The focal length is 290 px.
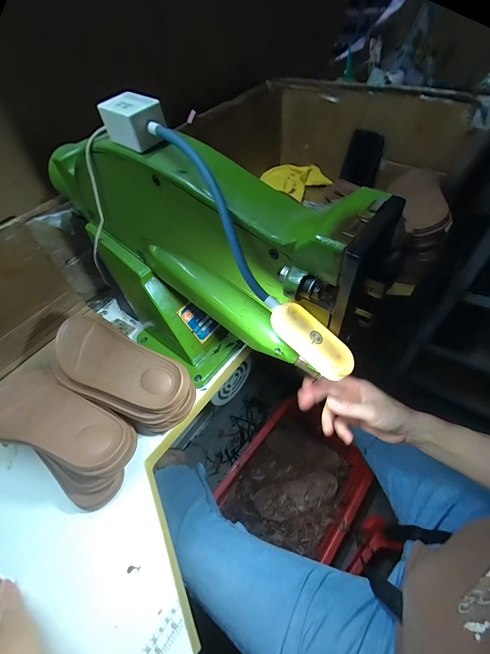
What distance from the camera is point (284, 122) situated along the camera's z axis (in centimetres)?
95.5

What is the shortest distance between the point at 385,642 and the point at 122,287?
0.654 meters

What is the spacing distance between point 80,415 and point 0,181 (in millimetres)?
395

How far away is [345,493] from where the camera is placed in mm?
977

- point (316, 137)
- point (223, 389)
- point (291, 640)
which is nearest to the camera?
point (291, 640)

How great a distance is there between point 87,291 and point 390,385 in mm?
1017

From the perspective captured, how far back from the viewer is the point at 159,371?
429 millimetres

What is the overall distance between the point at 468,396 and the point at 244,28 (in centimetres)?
124.4

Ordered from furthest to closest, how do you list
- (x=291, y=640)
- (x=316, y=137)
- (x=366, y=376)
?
(x=366, y=376), (x=316, y=137), (x=291, y=640)

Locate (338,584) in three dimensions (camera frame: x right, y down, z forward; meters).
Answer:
(0.146, 0.401, 0.451)

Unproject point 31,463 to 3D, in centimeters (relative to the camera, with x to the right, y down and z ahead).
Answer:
(-34.7, 22.2, 47.0)

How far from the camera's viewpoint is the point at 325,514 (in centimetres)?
93.8

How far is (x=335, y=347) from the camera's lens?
238mm

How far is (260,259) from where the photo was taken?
0.260 metres

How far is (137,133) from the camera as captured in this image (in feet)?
0.857

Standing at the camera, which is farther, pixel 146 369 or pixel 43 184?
pixel 43 184

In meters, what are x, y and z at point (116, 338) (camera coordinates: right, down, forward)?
(-0.208, 0.019, 0.471)

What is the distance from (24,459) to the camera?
18.72 inches

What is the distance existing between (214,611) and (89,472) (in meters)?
0.299

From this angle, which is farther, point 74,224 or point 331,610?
point 74,224

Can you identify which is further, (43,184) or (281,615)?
(43,184)

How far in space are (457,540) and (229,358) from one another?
0.401 m

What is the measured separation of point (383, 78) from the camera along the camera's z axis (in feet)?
2.599
